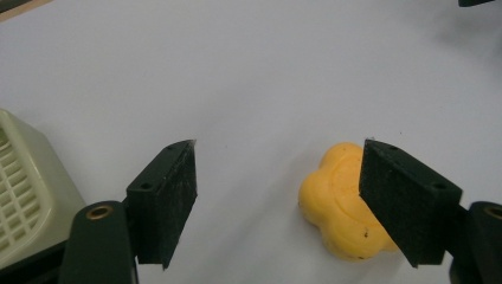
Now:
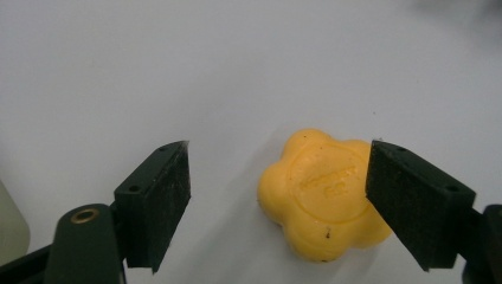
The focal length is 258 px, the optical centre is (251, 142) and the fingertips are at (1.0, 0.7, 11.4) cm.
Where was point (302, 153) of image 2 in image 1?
[342, 163]
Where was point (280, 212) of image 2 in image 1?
[321, 212]
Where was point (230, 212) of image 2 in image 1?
[270, 212]
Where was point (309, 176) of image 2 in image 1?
[348, 183]
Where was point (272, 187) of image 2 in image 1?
[315, 191]
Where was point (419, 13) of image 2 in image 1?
[440, 43]
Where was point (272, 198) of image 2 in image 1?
[315, 200]
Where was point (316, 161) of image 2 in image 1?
[355, 170]
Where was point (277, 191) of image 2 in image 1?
[320, 194]
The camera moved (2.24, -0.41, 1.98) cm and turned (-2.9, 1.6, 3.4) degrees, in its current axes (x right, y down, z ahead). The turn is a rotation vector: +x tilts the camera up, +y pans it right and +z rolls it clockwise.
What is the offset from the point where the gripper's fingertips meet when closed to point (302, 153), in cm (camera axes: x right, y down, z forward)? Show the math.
Match in image 1: (342, 163)
Lens distortion: small
Corrected for the turn = (342, 163) rotated by (2.9, -1.6, -3.4) degrees = (334, 145)
Parallax in x = 334 - 302 = 32 px
Pixels from centre = 334 - 251 = 83 px
Depth = (focal length * move right - pixels from centre * move ahead) / parallax = (258 * 2.24 - 83 * 1.98) / 32 = (577.92 - 164.34) / 32 = 413.58 / 32 = 12.9 cm
Right of the camera = (x - centre x) * depth / focal length = (302 - 251) * 12.9 / 258 = 2.5 cm
Down from the camera = (y - centre y) * depth / focal length = (153 - 142) * 12.9 / 258 = 0.6 cm
Offset = (right, down, depth) - fingertips = (2.5, 0.6, 12.9) - (1.0, 0.7, 11.4) = (1.5, -0.1, 1.5) cm
Between the fingers? no
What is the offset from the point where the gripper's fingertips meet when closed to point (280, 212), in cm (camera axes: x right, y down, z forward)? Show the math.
Match in image 1: (321, 212)
Lens distortion: small
Corrected for the turn = (321, 212) rotated by (2.9, -1.6, -3.4) degrees = (316, 194)
Parallax in x = 316 - 280 = 36 px
Pixels from centre = 316 - 251 = 65 px
Depth = (focal length * move right - pixels from centre * move ahead) / parallax = (258 * 2.24 - 65 * 1.98) / 36 = (577.92 - 128.7) / 36 = 449.22 / 36 = 12.5 cm
Right of the camera = (x - centre x) * depth / focal length = (280 - 251) * 12.5 / 258 = 1.4 cm
Down from the camera = (y - centre y) * depth / focal length = (212 - 142) * 12.5 / 258 = 3.4 cm
Offset = (right, down, depth) - fingertips = (1.4, 3.4, 12.5) - (1.0, 0.7, 11.4) = (0.4, 2.7, 1.1) cm
Between the fingers? no
